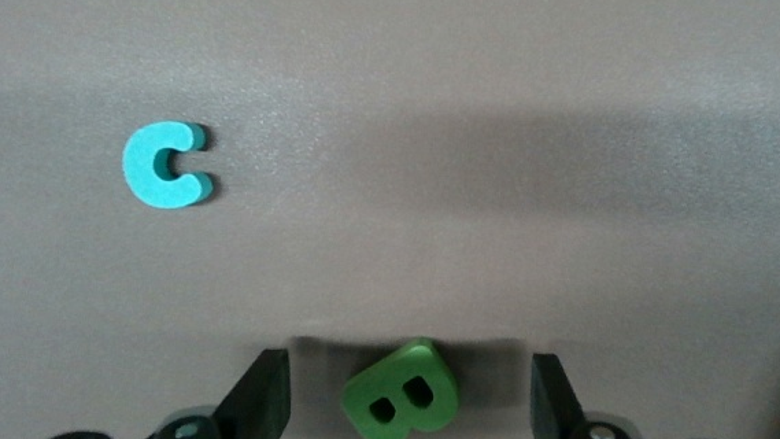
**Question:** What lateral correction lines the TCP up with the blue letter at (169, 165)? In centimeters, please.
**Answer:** Left 7.0 cm.

